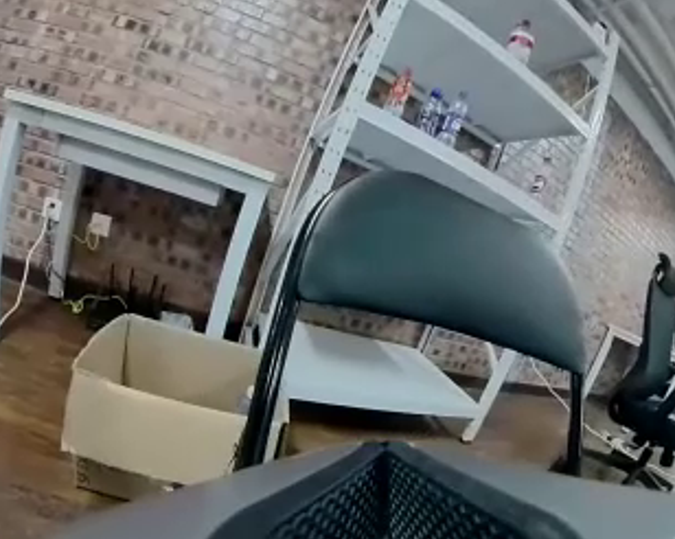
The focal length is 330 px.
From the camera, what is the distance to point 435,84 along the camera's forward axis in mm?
1346

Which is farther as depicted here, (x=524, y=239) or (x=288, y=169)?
(x=288, y=169)

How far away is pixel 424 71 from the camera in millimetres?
1272

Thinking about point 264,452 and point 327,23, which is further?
point 327,23

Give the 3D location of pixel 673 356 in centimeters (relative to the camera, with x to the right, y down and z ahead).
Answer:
(280.8, 71.0, 191.6)

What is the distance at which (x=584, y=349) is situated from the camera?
0.395m

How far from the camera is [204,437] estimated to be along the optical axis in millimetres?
549

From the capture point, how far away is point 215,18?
1.220 metres

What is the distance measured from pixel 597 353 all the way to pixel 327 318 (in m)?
2.486

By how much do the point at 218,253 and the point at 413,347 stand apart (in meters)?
1.138

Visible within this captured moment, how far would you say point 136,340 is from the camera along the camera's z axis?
0.799m

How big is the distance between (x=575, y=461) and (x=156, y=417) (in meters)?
0.674

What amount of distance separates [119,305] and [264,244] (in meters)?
0.706

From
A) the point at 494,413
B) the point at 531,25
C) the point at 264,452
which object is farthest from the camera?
the point at 494,413

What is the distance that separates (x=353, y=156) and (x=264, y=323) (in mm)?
826

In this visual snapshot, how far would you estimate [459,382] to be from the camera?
1.907 metres

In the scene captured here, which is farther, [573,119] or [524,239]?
[573,119]

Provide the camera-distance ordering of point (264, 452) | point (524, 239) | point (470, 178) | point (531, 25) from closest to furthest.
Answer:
1. point (264, 452)
2. point (524, 239)
3. point (470, 178)
4. point (531, 25)

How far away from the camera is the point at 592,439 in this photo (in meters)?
1.597

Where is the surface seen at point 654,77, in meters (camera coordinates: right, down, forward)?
(2.226, -1.446, 1.584)

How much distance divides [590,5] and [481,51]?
1.428m

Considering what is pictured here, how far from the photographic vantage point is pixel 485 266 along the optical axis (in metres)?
0.384

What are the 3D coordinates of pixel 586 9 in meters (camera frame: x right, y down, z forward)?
(1.537, -1.722, 1.478)
